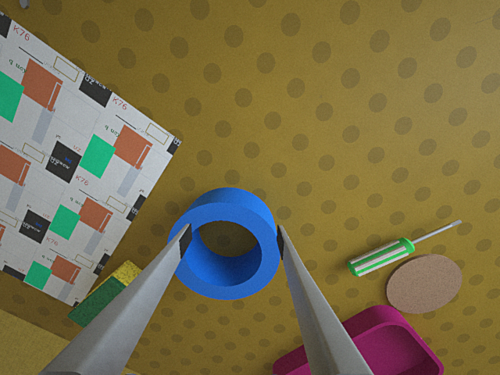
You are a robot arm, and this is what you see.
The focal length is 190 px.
You're looking through the wrist camera. How would you move to aim straight at pixel (196,316) (inches)? Positive means right and down.
-2.6, 7.1
How far does the hand need to go straight ahead to be even with pixel (316,218) (inches)?
2.8
Euclidean distance, fingertips → the coaster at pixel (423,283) (inches)?
10.6
Compute the distance along the gripper's forward axis from the finger tips to the tray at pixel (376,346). In inches, please.
2.7
Relative to the TCP, is the screwdriver off to the right? Answer yes or no.
yes
Fingertips to the sheet of paper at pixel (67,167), what's the distance (inches)?
8.4
Quick check: fingertips to the roll of tape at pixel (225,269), along the approach axis, how far (inches)?
2.0
If I want the fingers aimed exactly at the roll of tape, how do I shift them without going forward (inches)? Use signs: + is right and down.
-0.6, 3.1
